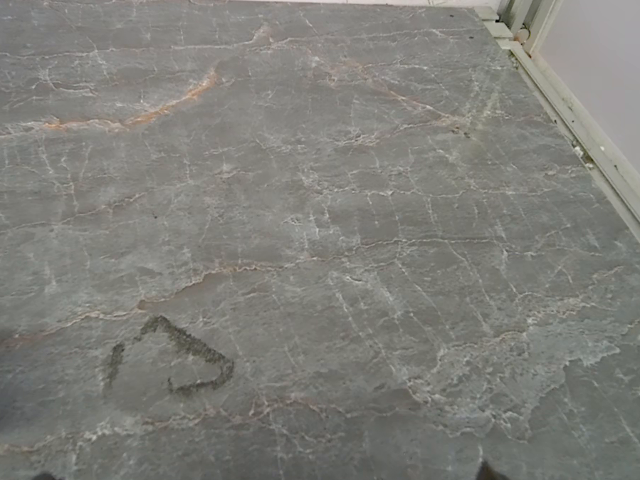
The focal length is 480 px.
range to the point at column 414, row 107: 0.31 m
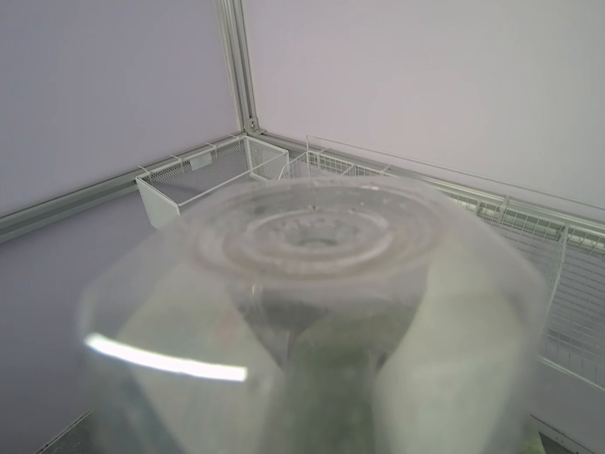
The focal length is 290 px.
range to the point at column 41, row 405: 0.59 m
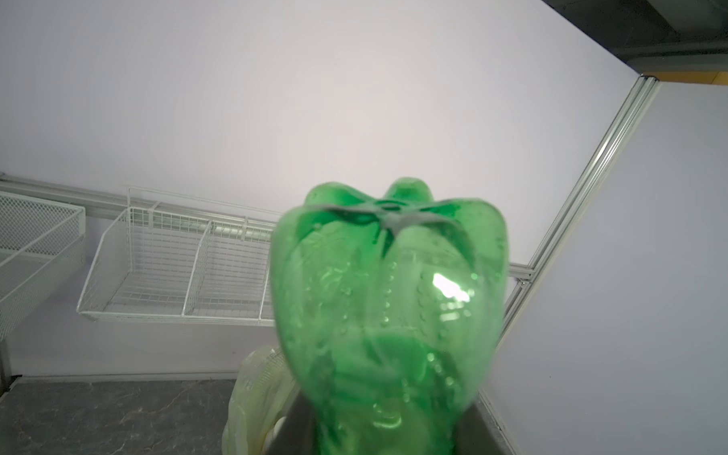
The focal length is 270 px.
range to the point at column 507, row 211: 0.71 m
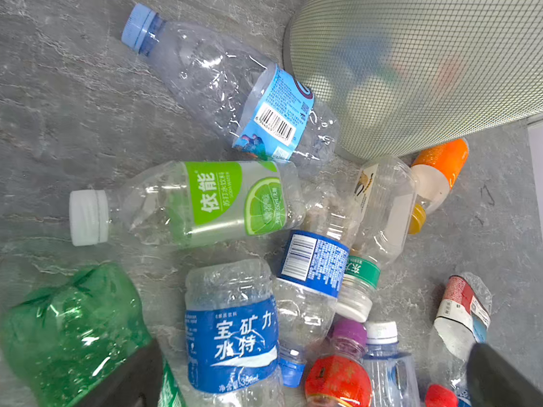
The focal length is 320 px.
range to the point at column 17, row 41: 0.24 m
